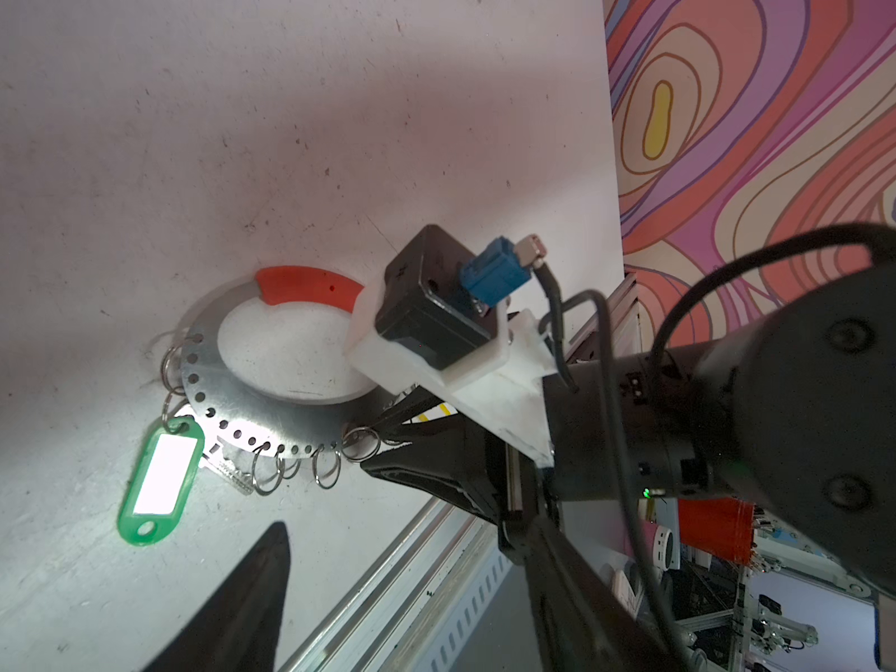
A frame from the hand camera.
Horizontal and vertical move so the jaws point at the red curved segment? Use a full sentence. Centering the claw on the red curved segment means moving it 2.3 inches to the left and 0.8 inches up.
does the green tag fall within 10 inches of gripper tips Yes
how far forward must the claw go to be level with the red curved segment
Use a full sentence. Moving straight along its axis, the tool tip reaches the level of the red curved segment after 4.8 inches.
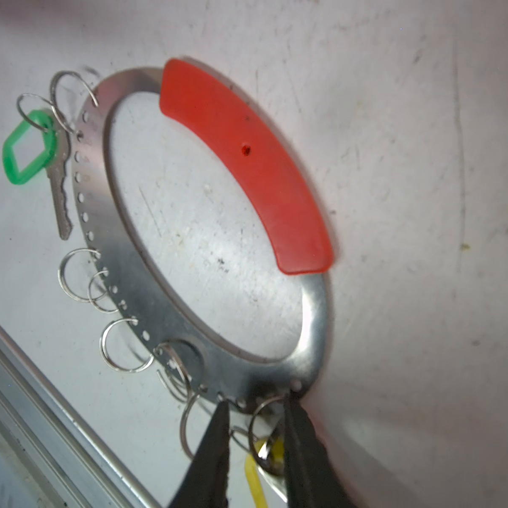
Horizontal and vertical move so the jaws point at the red curved segment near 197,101? Use a full sentence. Centering the claw on the red curved segment means moving it 0.7 inches to the left and 3.4 inches up.
does the green tag fall within 10 inches of gripper tips Yes
how far forward must the claw go to be level with the red curved segment
Use a full sentence. Moving straight along its axis, the tool tip reaches the level of the red curved segment after 1.8 inches.
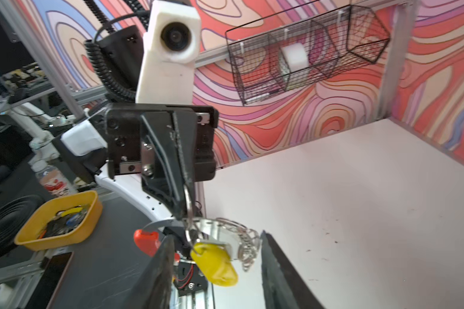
Horizontal and vertical move so the jaws point at the yellow-tagged key near 212,258? Use a full sentence. Centering the claw on the yellow-tagged key near 212,258 means moving it 0.0 inches to the right and 0.8 inches down.
